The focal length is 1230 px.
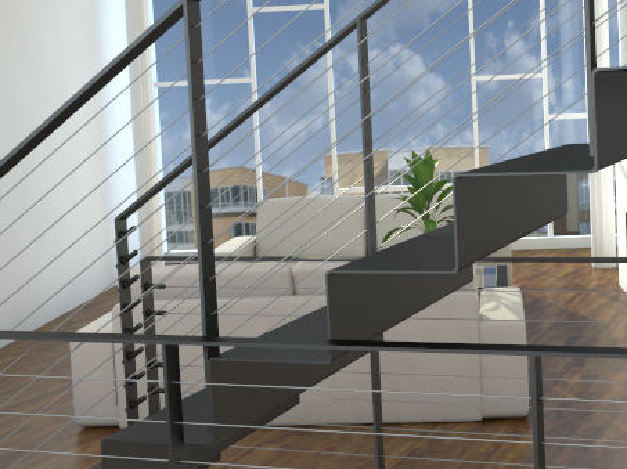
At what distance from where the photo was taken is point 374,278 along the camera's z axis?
2407mm

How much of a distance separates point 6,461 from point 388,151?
4979 mm

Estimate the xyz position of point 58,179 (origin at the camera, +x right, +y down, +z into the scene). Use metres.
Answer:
(-1.42, -0.31, 6.94)

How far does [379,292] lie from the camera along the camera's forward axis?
2.43 metres

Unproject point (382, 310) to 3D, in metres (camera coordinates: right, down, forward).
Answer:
(0.14, 0.15, 2.45)

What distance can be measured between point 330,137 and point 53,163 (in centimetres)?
243

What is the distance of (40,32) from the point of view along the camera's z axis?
22.0 ft

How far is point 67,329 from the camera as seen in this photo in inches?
254

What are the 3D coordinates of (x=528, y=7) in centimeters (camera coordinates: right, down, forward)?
(149, -158, 841)

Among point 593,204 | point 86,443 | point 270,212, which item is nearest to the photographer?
point 86,443

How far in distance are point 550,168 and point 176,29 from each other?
692 cm

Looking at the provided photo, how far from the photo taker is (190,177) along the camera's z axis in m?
8.85

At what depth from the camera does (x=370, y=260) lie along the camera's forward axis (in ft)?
7.49

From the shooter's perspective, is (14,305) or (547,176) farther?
(14,305)

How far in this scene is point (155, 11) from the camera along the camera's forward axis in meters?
8.75

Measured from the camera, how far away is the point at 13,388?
5172 mm

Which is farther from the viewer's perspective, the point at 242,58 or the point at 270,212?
the point at 242,58

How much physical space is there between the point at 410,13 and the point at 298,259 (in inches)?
217

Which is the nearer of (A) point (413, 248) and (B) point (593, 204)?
(A) point (413, 248)

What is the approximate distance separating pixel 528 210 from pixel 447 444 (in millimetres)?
1594

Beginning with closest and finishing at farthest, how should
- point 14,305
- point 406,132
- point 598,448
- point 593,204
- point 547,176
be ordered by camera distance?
point 547,176
point 598,448
point 14,305
point 593,204
point 406,132

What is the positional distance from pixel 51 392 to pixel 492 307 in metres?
1.85

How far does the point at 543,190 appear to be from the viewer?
2.69 m
